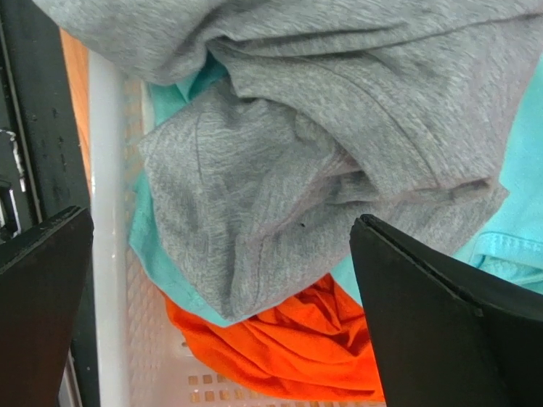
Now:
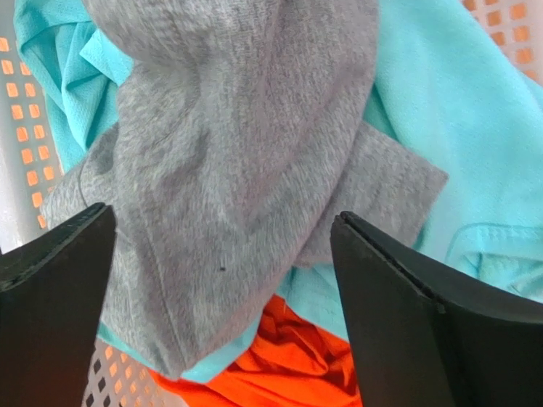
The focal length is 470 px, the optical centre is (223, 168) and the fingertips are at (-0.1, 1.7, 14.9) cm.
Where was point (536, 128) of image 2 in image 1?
out of view
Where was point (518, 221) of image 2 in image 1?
[533, 236]
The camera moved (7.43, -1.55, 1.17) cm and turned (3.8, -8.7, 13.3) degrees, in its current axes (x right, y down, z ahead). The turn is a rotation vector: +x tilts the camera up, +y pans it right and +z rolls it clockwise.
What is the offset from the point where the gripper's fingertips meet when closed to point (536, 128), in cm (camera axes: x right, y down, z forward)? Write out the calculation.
In image 1: out of view, so can't triangulate
Estimated depth: about 19.6 cm
Right of the camera: about 13.2 cm
Down from the camera: about -1.7 cm
Offset = (right, down, depth) - fingertips = (13.2, -1.7, 19.6) - (-0.1, 1.7, 14.9) = (13.3, -3.4, 4.7) cm
Would the fingertips close on that exact spot? no
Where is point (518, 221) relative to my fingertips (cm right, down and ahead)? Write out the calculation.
In image 1: (533, 236)
Lens distortion: small
Without the rotation = (533, 236) rotated by (-3.8, 8.7, -13.3) degrees = (663, 186)
Parallax in x = 663 - 518 = 145 px
Pixels from centre = 663 - 223 = 440 px
Depth = (focal length * move right - pixels from centre * move ahead) / parallax = (470 * 7.43 - 440 * 1.17) / 145 = (3492.1 - 514.8) / 145 = 2977.3 / 145 = 20.5 cm
Right of the camera: about 13.0 cm
Down from the camera: about 2.4 cm
Offset = (right, down, depth) - fingertips = (13.0, 2.4, 20.5) - (-0.1, 1.7, 14.9) = (13.1, 0.7, 5.6) cm
Would the fingertips close on that exact spot? no
